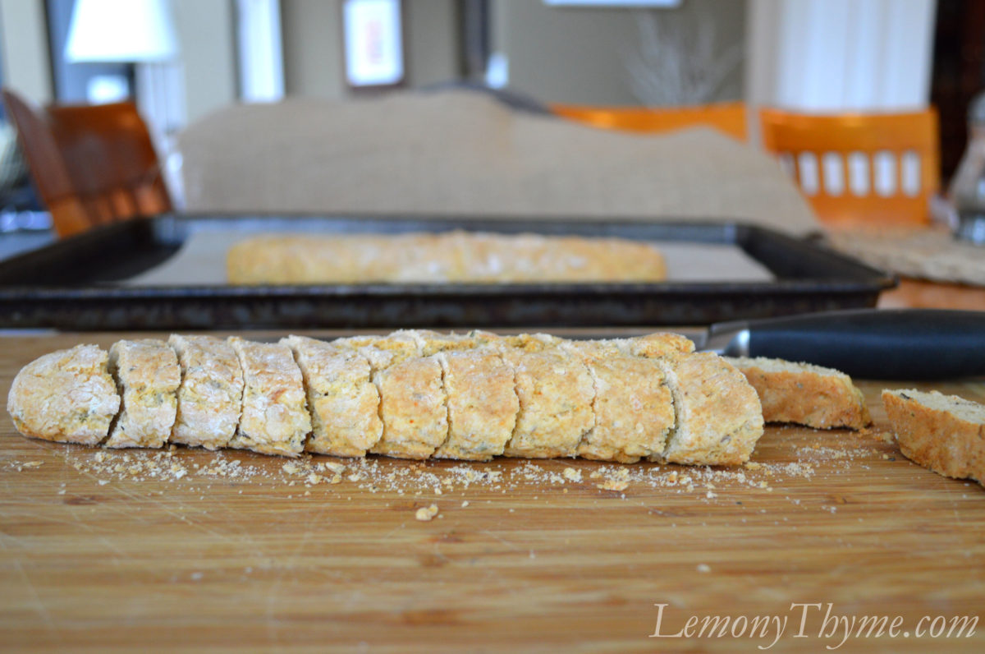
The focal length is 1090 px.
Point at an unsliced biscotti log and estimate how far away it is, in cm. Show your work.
Pixel: (439, 257)
Endpoints: (226, 257), (661, 257)
Span in pixels = 661 - 226 = 435 px
True span: about 23.9 cm
Depth = focal length * true span / span in pixels = 1090 * 23.9 / 435 = 59.9 cm
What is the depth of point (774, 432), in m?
0.434
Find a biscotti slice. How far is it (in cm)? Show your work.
Pixel: (804, 393)
Endpoints: (726, 358), (871, 418)
Span in pixels = sqrt((871 - 726)^2 + (418 - 358)^2) = 157 px
True span: about 6.2 cm
Depth = focal length * true span / span in pixels = 1090 * 6.2 / 157 = 43.0 cm
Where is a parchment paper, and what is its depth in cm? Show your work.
Pixel: (675, 255)
Endpoints: (129, 280), (769, 275)
Span in pixels = sqrt((769 - 129)^2 + (280 - 275)^2) = 640 px
True span: about 36.9 cm
Depth = focal length * true span / span in pixels = 1090 * 36.9 / 640 = 62.8 cm
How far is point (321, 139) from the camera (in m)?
0.827
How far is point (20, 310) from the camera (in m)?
0.502
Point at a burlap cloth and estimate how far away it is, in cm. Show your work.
Pixel: (469, 165)
Endpoints: (178, 145), (799, 195)
Span in pixels = sqrt((799 - 178)^2 + (195 - 145)^2) = 623 px
True span: about 46.4 cm
Depth = focal length * true span / span in pixels = 1090 * 46.4 / 623 = 81.2 cm
